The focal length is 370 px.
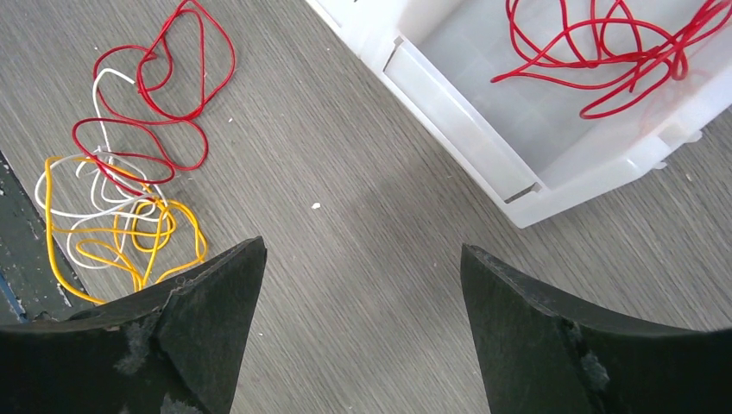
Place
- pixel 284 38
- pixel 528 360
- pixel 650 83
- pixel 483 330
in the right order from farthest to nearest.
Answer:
pixel 284 38 > pixel 650 83 > pixel 483 330 > pixel 528 360

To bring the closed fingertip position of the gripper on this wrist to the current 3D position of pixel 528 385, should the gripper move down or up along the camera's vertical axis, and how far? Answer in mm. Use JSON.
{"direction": "down", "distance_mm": 25}

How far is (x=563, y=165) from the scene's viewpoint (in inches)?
7.16

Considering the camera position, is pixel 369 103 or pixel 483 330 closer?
pixel 483 330

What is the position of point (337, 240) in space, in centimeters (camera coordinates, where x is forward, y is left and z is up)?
(23.6, 1.9, -2.0)

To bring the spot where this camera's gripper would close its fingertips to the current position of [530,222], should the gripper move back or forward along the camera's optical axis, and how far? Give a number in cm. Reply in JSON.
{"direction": "forward", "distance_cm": 2.8}

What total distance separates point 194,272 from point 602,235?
8.08 inches

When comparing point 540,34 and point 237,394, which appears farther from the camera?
point 237,394

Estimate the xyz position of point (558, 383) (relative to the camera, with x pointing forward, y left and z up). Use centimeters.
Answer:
(7.4, -3.8, -3.5)

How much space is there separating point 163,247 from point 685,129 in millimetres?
293

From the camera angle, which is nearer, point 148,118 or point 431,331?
point 431,331

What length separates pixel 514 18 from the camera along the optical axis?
203 mm

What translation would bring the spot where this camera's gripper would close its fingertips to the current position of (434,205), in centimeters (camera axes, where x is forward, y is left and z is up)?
(7.3, -4.3, 1.8)

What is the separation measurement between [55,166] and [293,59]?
0.656 ft

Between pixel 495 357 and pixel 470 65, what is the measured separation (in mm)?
161

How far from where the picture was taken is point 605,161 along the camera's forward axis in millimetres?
139

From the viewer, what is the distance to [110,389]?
6.3cm

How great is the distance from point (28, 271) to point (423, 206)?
30.8 centimetres

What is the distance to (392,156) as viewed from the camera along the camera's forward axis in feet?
0.739

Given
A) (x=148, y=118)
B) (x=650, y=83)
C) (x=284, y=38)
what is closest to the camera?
(x=650, y=83)

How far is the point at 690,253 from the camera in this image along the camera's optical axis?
19.8 cm

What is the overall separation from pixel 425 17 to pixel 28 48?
292 mm

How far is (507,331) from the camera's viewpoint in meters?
0.100

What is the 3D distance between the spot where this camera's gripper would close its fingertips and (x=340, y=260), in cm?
9.0

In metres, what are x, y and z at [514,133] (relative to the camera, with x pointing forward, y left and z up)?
(0.208, -0.082, 0.042)

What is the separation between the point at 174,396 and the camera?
0.082 metres

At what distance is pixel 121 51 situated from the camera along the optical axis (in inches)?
10.09
